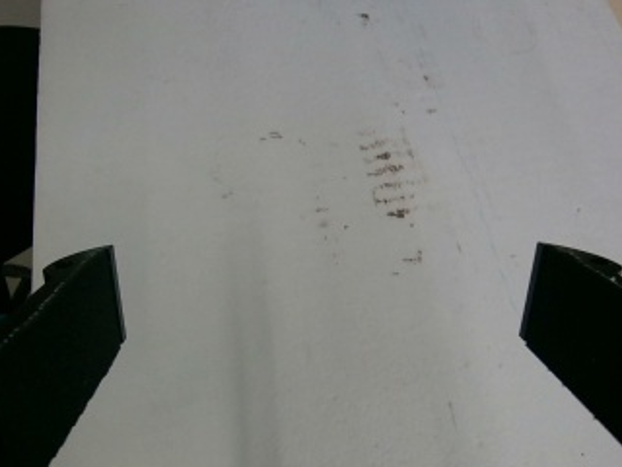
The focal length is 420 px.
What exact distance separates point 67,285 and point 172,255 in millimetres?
192

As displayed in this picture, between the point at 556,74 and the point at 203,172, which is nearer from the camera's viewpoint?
the point at 203,172

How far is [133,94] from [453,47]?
0.26 m

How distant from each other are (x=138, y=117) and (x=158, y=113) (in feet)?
0.04

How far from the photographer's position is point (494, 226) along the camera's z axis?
31.1cm

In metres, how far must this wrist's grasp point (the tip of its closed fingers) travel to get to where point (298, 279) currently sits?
0.16

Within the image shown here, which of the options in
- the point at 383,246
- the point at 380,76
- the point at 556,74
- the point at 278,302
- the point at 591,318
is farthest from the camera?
the point at 556,74

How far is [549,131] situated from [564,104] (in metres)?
0.04

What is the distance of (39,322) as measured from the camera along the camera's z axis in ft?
0.21

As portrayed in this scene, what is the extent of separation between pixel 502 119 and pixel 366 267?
6.83 inches

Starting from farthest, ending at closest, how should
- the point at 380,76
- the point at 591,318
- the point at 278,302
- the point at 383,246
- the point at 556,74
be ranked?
the point at 556,74
the point at 380,76
the point at 383,246
the point at 278,302
the point at 591,318

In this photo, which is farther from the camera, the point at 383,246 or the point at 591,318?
the point at 383,246

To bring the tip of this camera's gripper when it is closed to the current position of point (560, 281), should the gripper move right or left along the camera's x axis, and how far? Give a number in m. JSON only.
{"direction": "right", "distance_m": 0.051}

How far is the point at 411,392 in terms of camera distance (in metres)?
0.26

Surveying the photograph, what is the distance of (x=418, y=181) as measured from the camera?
31.2cm

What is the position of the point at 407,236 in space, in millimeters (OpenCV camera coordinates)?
(65, 2, 295)

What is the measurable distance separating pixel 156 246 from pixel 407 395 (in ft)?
0.58

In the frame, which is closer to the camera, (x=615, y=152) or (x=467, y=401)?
(x=467, y=401)

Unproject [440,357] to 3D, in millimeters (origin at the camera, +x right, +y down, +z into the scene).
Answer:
(79, 77, 269)

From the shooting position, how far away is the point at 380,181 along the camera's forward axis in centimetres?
30.6

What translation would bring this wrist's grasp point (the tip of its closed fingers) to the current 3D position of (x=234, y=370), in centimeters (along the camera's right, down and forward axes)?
(-4.4, 7.3, 13.0)

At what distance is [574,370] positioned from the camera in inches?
3.42

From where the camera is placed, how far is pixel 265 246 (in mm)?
273

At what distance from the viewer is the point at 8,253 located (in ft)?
1.10

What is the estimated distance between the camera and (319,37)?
34.2cm

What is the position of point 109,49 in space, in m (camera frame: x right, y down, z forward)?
(-0.151, -0.138, 0.303)

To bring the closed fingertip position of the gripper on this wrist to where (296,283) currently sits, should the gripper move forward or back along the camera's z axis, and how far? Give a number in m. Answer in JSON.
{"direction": "forward", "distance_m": 0.156}
